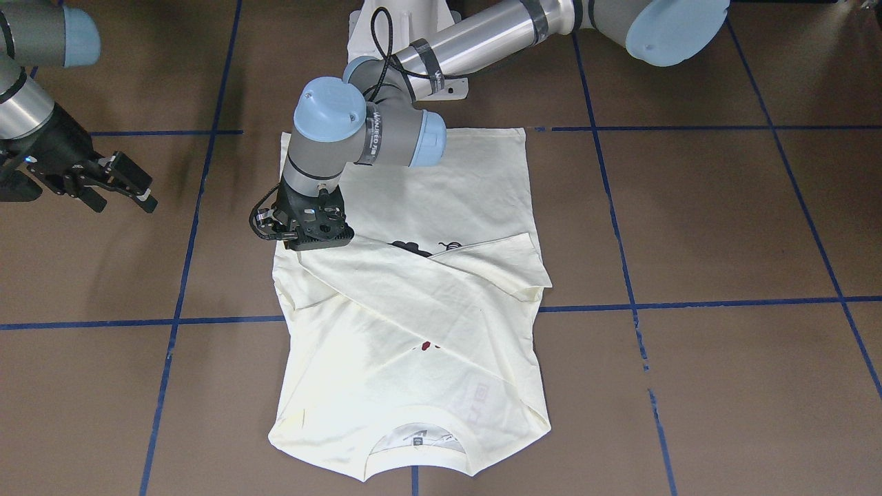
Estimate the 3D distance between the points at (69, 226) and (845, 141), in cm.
159.7
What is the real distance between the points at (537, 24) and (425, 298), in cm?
47.2
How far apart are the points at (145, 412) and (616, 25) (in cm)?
90.9
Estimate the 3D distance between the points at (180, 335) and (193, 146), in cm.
39.1
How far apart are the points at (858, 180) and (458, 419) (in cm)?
98.1
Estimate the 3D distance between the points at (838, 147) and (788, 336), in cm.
48.7
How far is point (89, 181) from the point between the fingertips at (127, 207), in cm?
8.3
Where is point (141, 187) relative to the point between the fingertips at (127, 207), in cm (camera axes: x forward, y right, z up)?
-6.5, 6.3, 2.0
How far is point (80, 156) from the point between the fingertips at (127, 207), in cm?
12.0
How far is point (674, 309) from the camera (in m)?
0.86
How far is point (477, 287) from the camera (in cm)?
84.4
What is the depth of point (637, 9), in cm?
61.2
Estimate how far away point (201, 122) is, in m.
0.98
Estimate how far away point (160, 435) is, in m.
0.73
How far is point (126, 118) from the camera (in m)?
0.98
